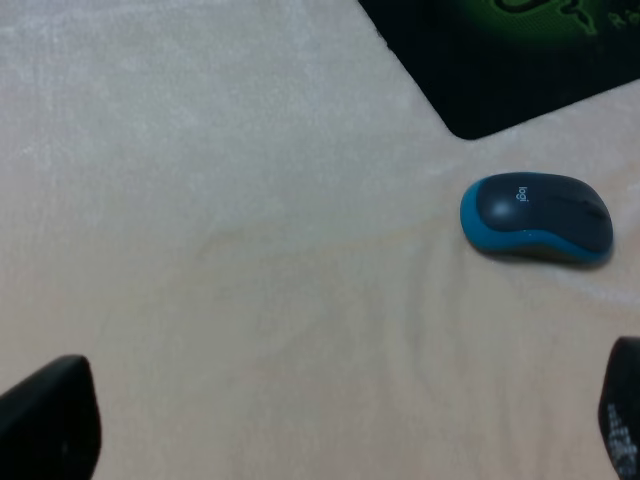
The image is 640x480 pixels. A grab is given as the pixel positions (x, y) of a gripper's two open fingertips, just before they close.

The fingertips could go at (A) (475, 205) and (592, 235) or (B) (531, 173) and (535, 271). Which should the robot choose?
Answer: B

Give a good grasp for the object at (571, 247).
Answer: [[536, 167], [546, 283]]

